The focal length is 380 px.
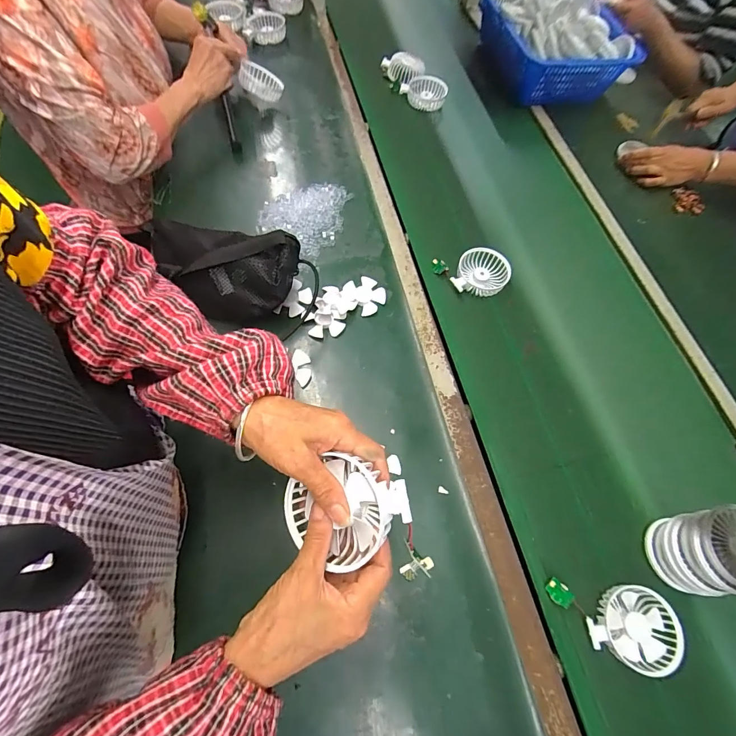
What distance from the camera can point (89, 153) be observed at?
60.4 centimetres

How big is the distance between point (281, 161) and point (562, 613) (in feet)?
2.889

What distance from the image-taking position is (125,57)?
655 millimetres

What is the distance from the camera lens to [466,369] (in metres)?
0.602

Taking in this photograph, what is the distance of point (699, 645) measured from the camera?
456 millimetres

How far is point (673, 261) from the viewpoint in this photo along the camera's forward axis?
0.701 metres

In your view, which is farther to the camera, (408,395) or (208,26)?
(208,26)

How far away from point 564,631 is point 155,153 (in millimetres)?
940

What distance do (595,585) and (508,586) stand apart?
0.110m

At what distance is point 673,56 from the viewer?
0.859 metres

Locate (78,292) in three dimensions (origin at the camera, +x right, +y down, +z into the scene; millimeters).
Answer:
(-226, -59, 296)

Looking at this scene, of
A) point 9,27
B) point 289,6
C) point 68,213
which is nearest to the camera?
point 68,213

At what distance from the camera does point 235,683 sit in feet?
0.757

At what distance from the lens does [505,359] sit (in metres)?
0.602

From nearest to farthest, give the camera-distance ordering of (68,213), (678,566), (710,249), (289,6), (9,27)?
(68,213), (678,566), (9,27), (710,249), (289,6)

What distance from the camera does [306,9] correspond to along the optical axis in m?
0.956

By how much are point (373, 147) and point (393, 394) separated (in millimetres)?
551

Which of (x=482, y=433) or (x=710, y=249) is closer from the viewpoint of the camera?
(x=482, y=433)

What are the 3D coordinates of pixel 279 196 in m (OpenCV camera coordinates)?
(-0.165, -0.319, 0.708)

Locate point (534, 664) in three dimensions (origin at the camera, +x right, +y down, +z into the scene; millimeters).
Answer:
(195, 347, 442)

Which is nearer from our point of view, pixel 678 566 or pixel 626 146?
pixel 678 566

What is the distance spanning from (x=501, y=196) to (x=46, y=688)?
855 mm

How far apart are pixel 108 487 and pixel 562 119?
0.969 meters
